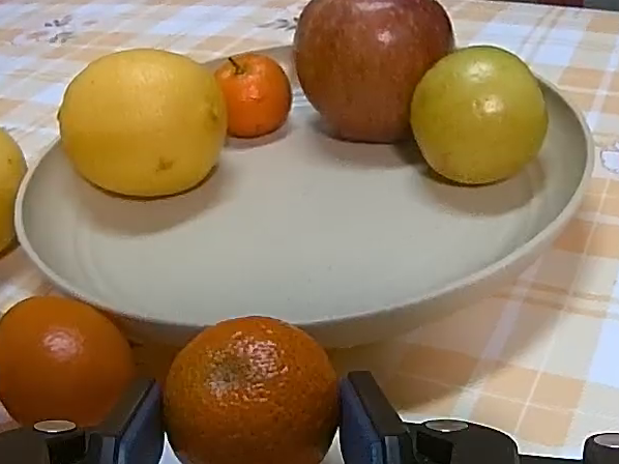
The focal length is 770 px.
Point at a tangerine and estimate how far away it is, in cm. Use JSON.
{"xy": [255, 87], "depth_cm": 30.7}
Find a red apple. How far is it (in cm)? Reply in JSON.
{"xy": [364, 45], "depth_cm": 27.0}
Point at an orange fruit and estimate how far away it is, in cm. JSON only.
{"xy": [248, 400], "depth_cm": 13.1}
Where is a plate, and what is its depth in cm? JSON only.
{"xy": [347, 240], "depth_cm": 24.7}
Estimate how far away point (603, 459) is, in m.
0.084
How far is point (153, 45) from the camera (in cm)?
46.2
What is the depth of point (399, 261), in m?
0.234
